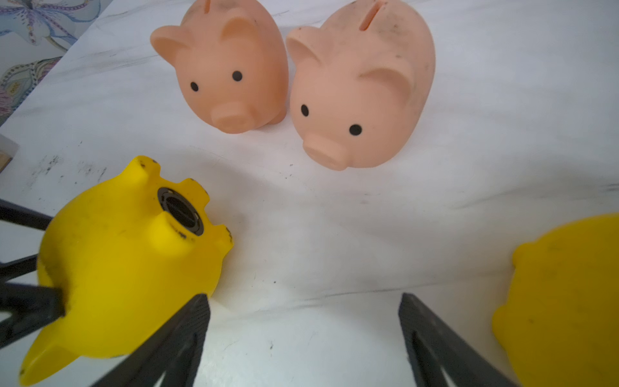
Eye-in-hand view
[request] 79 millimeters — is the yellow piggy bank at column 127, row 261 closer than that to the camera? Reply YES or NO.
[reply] NO
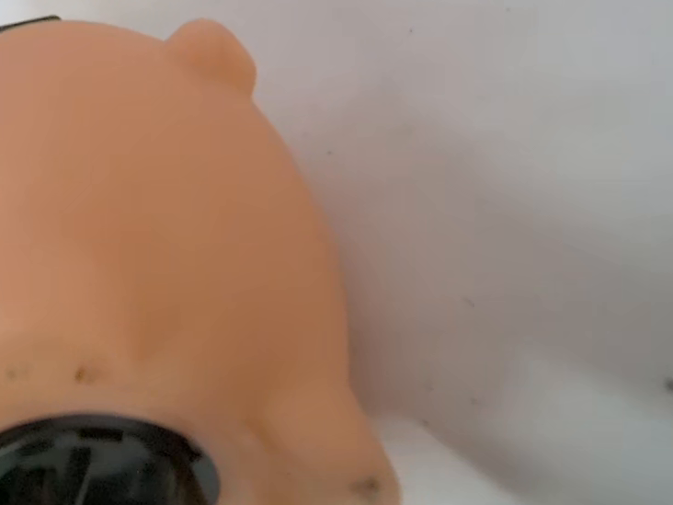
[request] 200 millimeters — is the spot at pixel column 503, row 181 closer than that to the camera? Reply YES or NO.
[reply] YES
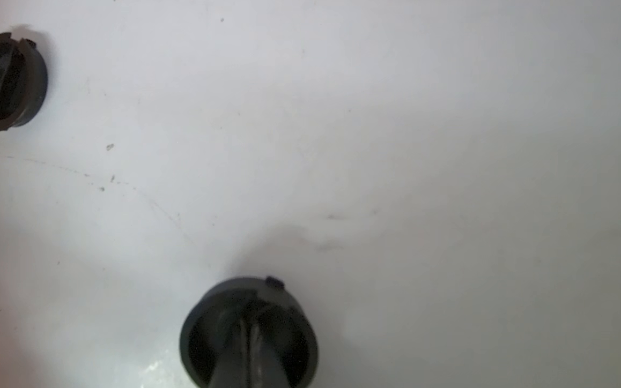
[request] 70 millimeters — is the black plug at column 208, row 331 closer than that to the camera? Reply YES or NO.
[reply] NO
